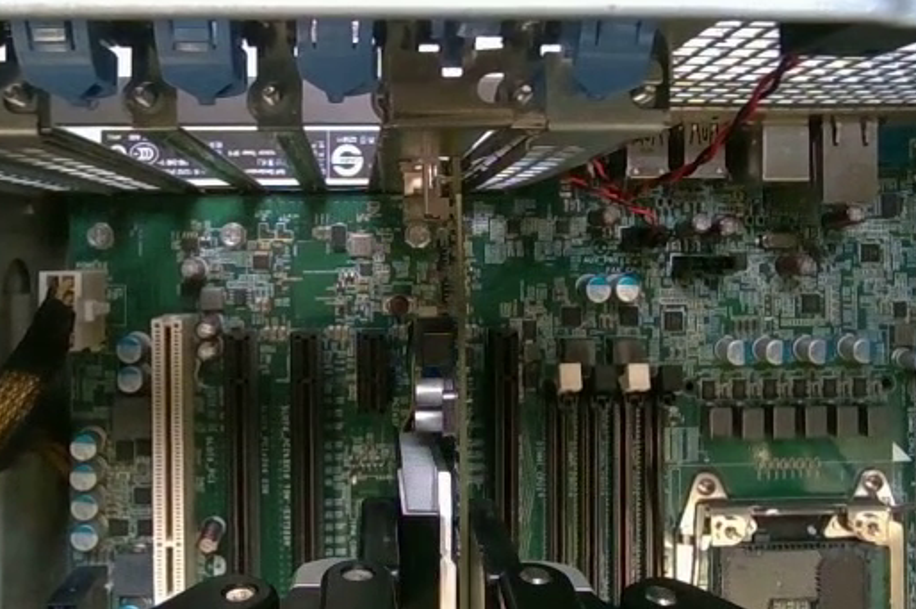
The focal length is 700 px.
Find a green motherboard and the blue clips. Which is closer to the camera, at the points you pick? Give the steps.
Green motherboard: pixel (325, 262), depth ≈ 22.4 cm
Blue clips: pixel (200, 56), depth ≈ 10.0 cm
Compare the depths: 10.0 < 22.4
Answer: blue clips
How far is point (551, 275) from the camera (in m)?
0.225
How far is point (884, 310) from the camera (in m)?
0.228
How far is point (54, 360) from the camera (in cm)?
16.3
